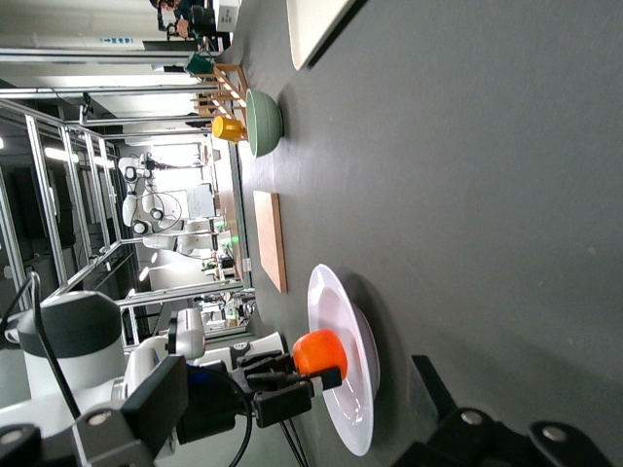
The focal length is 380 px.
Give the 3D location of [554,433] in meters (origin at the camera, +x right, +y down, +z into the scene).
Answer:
(0.061, 0.051, 0.095)

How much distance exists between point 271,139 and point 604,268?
2.055 ft

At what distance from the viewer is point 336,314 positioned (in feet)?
1.65

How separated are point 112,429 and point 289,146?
2.063 feet

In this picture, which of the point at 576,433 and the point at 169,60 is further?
the point at 169,60

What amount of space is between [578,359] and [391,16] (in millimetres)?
274

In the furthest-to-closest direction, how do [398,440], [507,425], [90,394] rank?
[90,394] → [398,440] → [507,425]

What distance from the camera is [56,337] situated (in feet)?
1.35

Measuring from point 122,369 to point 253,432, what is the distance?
2.110 ft

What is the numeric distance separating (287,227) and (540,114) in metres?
0.63

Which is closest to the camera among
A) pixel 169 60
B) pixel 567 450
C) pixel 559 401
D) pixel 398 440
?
pixel 567 450

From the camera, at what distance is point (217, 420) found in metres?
0.40

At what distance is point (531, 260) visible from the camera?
7.76 inches

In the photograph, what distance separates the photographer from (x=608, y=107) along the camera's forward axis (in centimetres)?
15.1

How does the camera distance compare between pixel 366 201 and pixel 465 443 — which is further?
pixel 366 201

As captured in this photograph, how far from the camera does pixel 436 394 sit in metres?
0.12

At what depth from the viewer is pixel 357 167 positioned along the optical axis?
1.333 feet

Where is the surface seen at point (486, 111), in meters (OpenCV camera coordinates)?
(0.099, -0.071, 0.216)

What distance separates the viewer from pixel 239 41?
1151 mm

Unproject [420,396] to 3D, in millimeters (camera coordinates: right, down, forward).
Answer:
(36, 56, 130)

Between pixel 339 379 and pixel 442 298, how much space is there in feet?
0.68

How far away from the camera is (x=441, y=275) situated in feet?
0.91

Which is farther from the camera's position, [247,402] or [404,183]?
[247,402]
